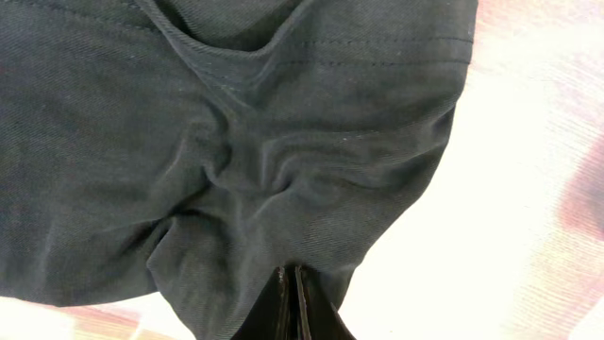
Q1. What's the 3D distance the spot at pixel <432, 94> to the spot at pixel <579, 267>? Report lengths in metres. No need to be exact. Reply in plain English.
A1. The distance is about 0.22 metres.

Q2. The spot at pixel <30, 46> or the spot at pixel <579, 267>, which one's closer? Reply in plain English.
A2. The spot at pixel <30, 46> is nearer the lens.

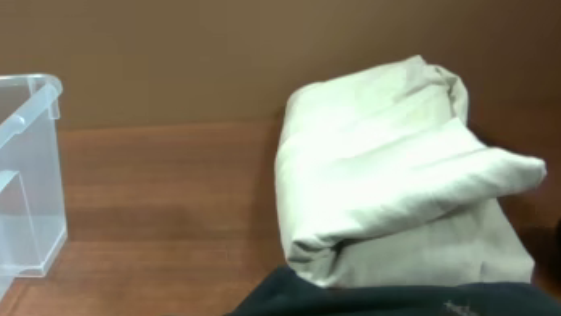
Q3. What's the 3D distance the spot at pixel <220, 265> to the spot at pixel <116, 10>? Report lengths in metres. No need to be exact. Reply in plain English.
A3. The distance is about 0.32 metres.

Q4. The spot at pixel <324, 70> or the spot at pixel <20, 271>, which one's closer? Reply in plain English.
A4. The spot at pixel <20, 271> is nearer the lens.

